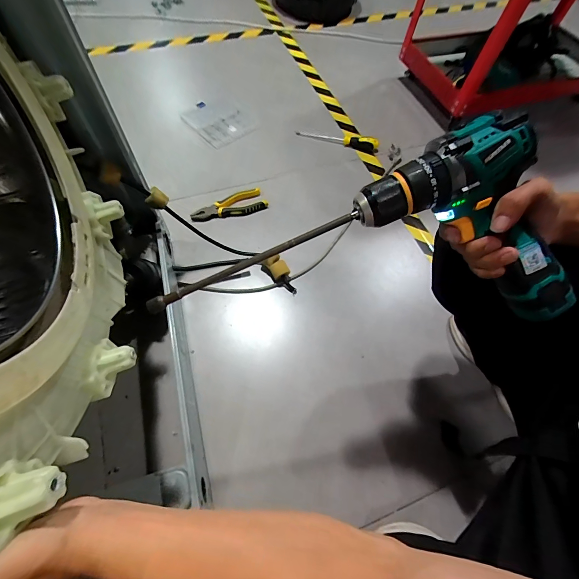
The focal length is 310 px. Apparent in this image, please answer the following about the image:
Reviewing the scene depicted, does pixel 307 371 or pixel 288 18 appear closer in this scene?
pixel 307 371

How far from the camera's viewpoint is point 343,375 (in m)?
0.632

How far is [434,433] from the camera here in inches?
22.78

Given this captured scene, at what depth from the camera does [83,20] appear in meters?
1.315

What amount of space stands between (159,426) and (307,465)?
0.909ft

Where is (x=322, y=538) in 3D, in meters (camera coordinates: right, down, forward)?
(0.024, 0.186, 0.234)

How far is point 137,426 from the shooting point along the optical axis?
57.8 centimetres

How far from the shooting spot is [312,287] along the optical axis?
70.9 centimetres

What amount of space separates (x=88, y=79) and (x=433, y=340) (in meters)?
0.729

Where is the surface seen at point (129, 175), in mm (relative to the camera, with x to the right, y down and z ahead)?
(-282, -200, 551)

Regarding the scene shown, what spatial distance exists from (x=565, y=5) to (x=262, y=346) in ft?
4.652

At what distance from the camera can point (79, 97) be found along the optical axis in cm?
44.6

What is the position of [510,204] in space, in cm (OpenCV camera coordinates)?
(19.5, -7.5, 27.6)

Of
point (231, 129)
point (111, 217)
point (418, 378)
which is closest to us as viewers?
point (111, 217)

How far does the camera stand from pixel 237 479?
53.6cm

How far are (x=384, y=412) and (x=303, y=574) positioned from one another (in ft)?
1.380

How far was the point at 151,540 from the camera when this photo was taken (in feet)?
0.696

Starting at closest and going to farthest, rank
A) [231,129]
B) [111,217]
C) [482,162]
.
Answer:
1. [482,162]
2. [111,217]
3. [231,129]

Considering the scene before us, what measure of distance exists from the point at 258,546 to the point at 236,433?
369 mm

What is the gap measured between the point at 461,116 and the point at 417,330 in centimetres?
68.7

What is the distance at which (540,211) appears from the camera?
0.286m

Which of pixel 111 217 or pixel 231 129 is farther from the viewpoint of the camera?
pixel 231 129

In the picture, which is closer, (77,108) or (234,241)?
(77,108)
